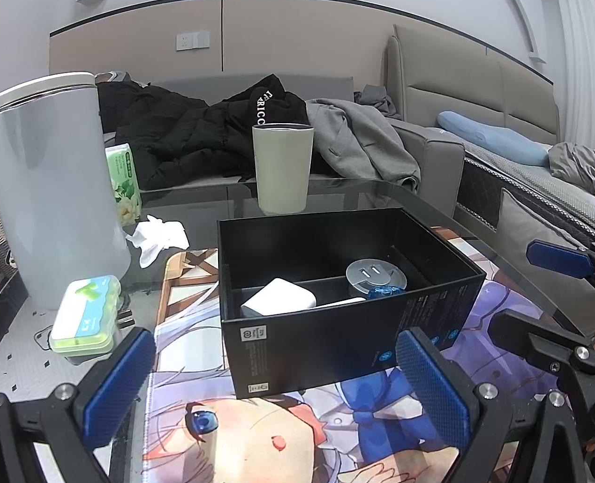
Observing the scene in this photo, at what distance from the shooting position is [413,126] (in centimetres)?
103.3

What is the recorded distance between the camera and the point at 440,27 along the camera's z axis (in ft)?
4.083

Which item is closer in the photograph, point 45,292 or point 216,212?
point 45,292

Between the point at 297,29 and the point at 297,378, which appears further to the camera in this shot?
the point at 297,29

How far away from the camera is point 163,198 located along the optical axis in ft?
1.589

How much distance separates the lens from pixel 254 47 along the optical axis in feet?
3.917

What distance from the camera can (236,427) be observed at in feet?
0.476

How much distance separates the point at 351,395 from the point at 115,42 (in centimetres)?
171.1

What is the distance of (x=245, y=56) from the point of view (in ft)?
3.968

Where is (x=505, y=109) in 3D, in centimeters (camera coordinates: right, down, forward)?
(143.1, -89.2, 142.5)

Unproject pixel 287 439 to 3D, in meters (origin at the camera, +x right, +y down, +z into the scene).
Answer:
(-0.004, 0.116, 0.141)

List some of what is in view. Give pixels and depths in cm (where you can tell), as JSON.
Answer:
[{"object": "tall white bin", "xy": [48, 187], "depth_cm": 17.6}, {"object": "glass bench", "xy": [377, 196]}, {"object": "green-lidded case", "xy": [86, 314], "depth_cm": 16.7}, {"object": "white charger", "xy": [278, 302], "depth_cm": 20.5}, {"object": "round grey plug adapter", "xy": [374, 275], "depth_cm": 25.9}, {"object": "pale cup", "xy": [282, 167], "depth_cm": 37.0}]

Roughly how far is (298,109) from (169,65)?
87.9 centimetres

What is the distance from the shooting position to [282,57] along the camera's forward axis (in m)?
1.243

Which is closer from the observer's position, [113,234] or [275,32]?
[113,234]

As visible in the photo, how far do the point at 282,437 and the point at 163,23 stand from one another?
1.646 m

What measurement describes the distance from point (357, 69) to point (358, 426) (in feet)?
5.223

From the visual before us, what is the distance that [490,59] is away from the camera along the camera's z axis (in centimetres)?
129.2
